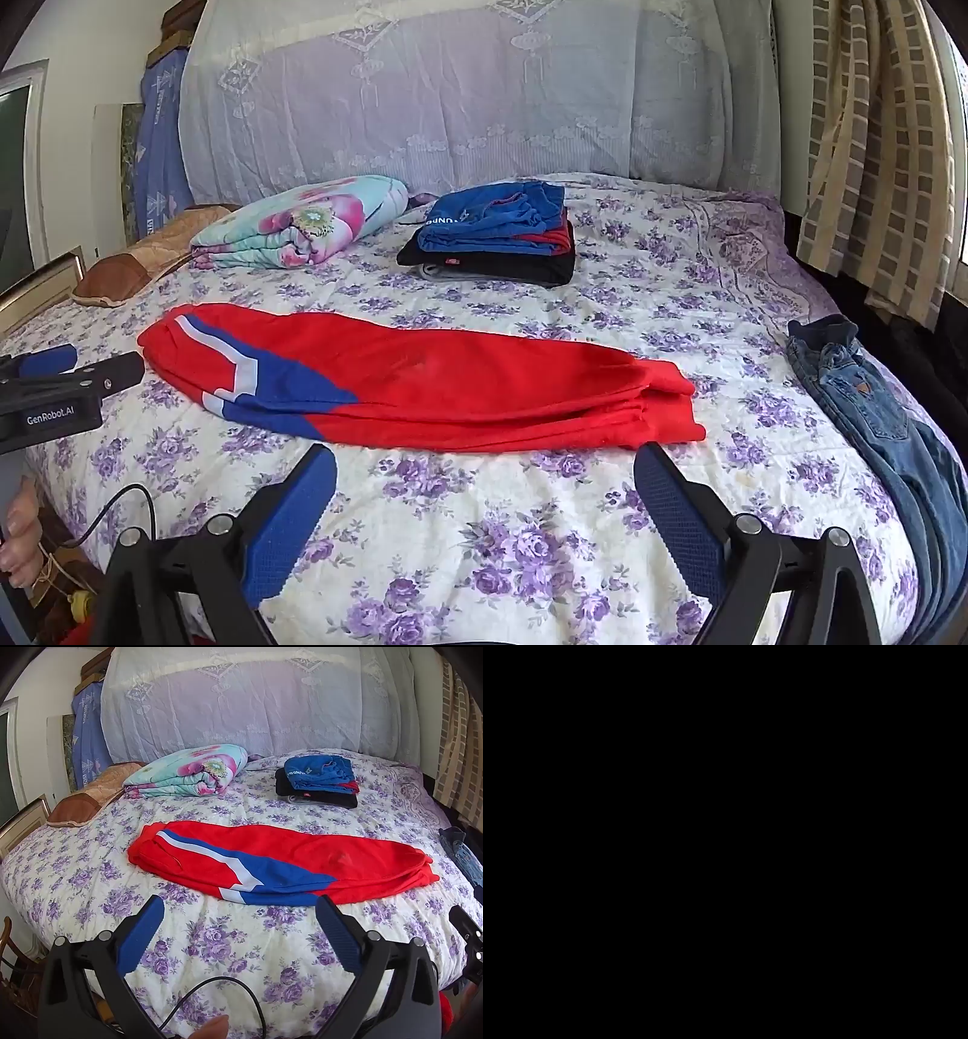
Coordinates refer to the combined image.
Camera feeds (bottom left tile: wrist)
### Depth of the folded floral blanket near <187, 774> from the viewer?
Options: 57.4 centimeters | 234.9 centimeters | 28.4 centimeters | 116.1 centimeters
57.4 centimeters

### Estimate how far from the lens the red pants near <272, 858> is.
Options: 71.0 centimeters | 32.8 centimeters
32.8 centimeters

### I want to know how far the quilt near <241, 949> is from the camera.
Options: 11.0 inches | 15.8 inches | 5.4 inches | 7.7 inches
7.7 inches

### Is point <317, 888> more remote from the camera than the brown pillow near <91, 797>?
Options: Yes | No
No

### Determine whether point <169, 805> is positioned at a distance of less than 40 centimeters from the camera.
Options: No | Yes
No

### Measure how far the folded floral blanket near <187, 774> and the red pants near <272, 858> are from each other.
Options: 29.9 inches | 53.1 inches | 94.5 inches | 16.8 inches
16.8 inches

